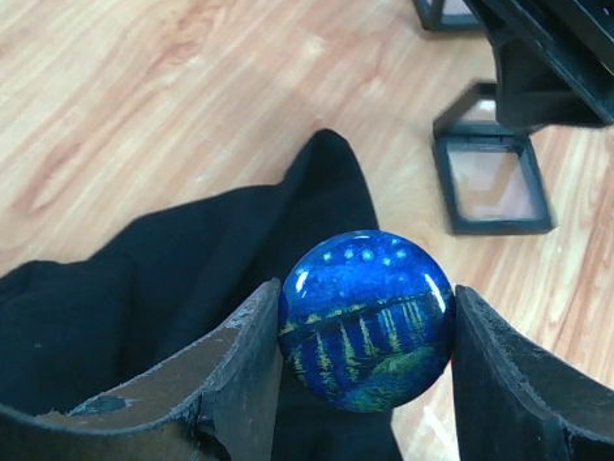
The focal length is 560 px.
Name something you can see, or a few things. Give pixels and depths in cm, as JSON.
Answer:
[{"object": "brooch", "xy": [368, 320], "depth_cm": 12.9}, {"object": "black garment", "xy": [73, 316], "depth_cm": 25.2}]

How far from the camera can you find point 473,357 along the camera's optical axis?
108 mm

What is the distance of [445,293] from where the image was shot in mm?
134

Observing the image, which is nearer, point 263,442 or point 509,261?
point 263,442

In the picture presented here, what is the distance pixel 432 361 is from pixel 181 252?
19.4cm

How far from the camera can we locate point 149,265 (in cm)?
29.5

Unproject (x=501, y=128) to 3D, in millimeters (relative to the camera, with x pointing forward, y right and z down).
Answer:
(360, 129, -67)

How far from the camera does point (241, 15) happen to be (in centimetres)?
39.5

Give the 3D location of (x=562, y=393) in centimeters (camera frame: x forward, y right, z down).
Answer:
(7.6, 3.6, 2.3)

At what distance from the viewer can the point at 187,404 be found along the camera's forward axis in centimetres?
7.5

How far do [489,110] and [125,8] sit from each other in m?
0.25

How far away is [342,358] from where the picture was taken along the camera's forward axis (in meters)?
0.13

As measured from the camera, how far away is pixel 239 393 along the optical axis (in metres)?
0.09

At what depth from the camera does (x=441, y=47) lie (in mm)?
406

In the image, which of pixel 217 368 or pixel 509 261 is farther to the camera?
pixel 509 261

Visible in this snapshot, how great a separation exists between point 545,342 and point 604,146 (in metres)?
0.16

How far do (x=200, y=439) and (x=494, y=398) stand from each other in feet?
0.16

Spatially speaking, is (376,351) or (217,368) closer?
(217,368)
